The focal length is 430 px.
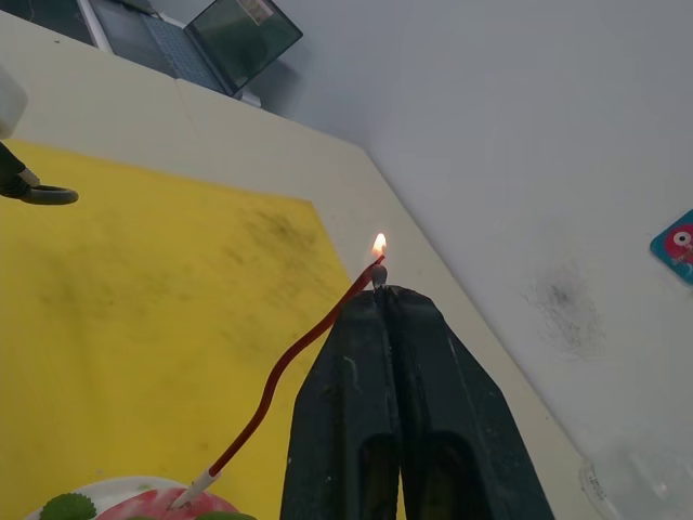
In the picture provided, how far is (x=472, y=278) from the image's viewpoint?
664mm

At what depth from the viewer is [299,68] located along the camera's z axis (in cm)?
104.9

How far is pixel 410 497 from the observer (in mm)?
66

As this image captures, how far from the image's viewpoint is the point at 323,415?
0.062 meters

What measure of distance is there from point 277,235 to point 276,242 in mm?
10

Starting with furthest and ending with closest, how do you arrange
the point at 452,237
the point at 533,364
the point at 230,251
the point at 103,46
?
the point at 103,46 → the point at 452,237 → the point at 533,364 → the point at 230,251

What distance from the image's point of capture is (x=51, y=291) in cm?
25.9

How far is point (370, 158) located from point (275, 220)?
429mm

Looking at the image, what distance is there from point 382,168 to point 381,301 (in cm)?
75.6

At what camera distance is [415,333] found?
75 mm

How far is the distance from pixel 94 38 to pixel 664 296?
3.504ft

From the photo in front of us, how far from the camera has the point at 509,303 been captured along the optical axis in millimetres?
619

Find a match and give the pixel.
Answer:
[379,275]

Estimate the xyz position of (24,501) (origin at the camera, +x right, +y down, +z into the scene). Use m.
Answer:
(-0.141, 0.106, 0.184)

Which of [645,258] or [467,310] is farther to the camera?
[467,310]

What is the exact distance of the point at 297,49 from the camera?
1063mm

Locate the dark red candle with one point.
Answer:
[284,366]

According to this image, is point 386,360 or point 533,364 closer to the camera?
point 386,360

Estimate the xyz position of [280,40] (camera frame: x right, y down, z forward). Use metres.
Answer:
(-0.154, -0.520, 1.000)
